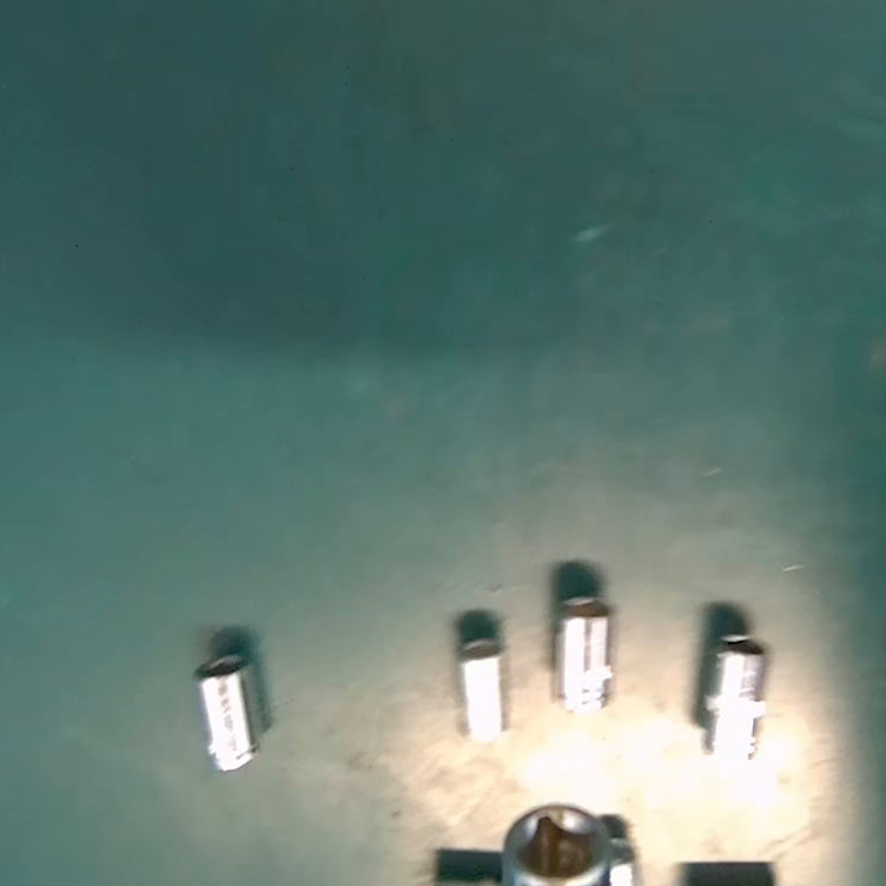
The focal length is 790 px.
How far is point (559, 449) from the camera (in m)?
0.18
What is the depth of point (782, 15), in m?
0.16
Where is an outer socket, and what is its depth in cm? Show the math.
Position in the image: (587, 620)
Endpoints: (584, 597), (584, 713)
Apparent span = 713 - 597 = 116 px
Actual span ~ 2.6 cm
Distance from the camera = focal length * actual span / apparent span = 790 * 2.6 / 116 = 17.7 cm
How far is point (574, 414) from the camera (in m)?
0.18
